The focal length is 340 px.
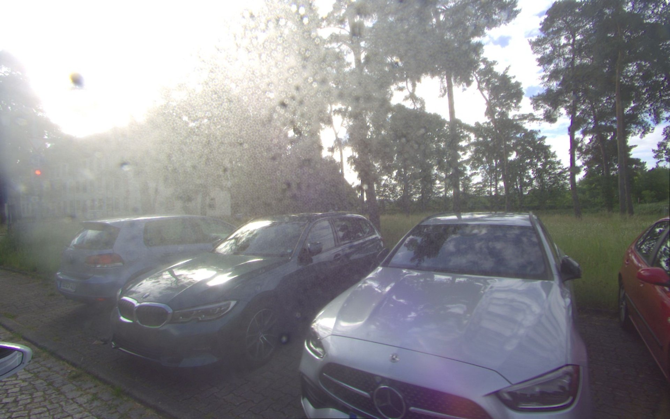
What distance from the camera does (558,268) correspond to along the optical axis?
2853mm

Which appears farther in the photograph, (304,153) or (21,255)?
(304,153)

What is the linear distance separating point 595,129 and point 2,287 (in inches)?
1879

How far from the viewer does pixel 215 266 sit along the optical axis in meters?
3.90

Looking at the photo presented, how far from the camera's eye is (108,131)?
66.9 ft

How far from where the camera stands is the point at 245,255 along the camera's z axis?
4.41 m

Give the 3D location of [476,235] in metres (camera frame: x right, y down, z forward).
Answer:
(1.38, 0.19, 3.35)

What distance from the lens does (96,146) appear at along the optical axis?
62.1ft

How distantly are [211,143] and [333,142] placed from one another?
17426 mm

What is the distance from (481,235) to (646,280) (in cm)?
160

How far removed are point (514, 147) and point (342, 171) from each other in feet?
160

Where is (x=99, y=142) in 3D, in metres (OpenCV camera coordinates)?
(-15.44, -4.62, 22.47)

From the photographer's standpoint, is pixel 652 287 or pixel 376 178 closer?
pixel 652 287

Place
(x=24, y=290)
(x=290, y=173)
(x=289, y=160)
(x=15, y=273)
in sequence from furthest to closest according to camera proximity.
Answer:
(x=290, y=173) → (x=289, y=160) → (x=15, y=273) → (x=24, y=290)

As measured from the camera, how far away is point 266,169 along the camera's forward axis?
81.5 ft

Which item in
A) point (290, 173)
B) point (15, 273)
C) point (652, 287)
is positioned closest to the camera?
point (652, 287)

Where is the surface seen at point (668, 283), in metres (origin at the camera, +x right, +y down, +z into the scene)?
(2.56, 0.50, 2.63)

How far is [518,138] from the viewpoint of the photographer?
4948 centimetres

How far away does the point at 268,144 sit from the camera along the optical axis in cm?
894

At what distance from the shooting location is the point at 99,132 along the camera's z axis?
891 inches

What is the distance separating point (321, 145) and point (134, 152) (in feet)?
38.4

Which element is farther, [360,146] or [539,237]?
[360,146]

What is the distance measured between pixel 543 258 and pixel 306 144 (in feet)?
69.6
